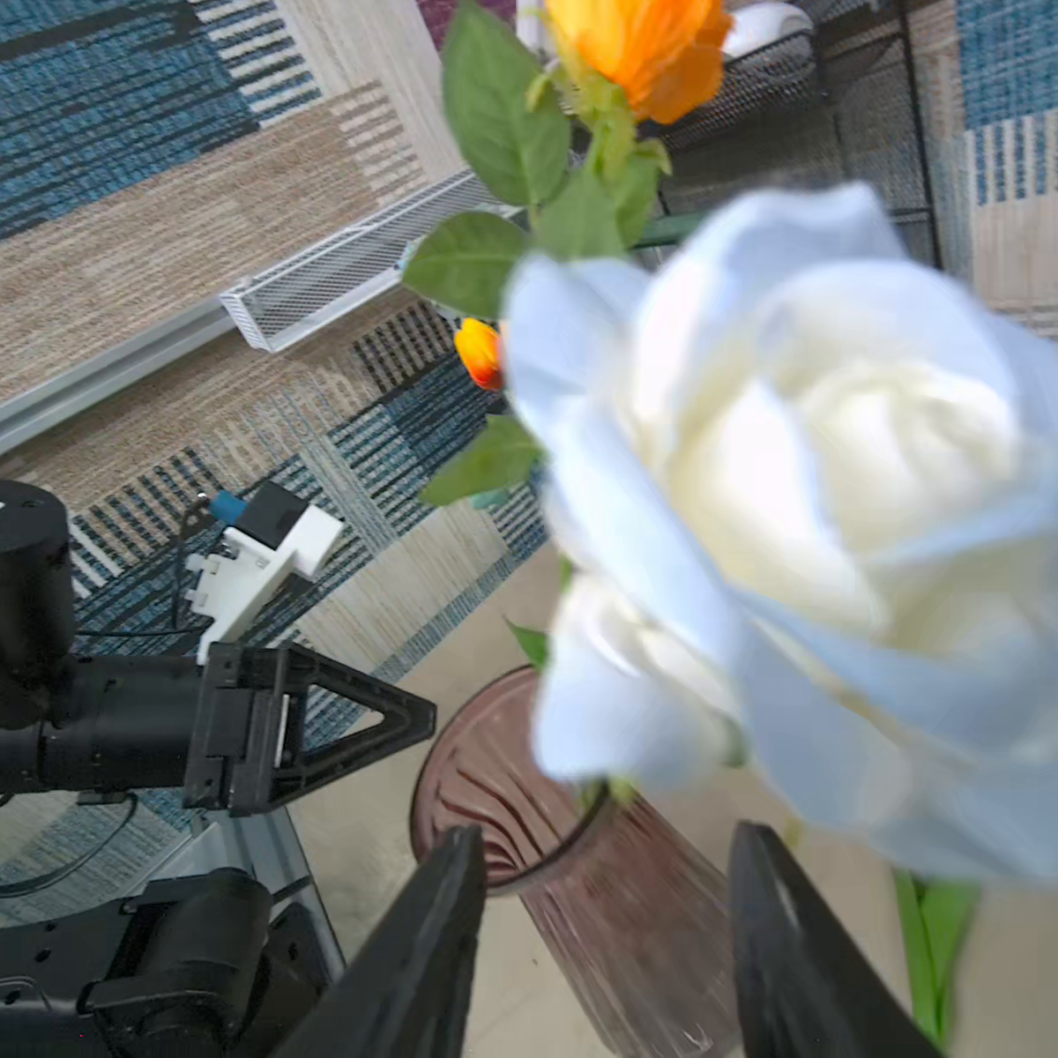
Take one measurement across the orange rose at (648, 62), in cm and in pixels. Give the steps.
Physical span ~ 5.6 cm
Endpoints: (562, 62), (723, 62)
Span in the image = 723 - 562 = 161 px
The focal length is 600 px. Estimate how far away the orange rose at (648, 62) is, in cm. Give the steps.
Distance from the camera = focal length * physical span / span in the image = 600 * 5.6 / 161 = 20.9 cm
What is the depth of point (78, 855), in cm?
59.1
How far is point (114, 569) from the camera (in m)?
0.569
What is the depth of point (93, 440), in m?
0.540
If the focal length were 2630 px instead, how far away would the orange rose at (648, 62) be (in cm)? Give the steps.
Distance from the camera = focal length * physical span / span in the image = 2630 * 5.6 / 161 = 91.5 cm
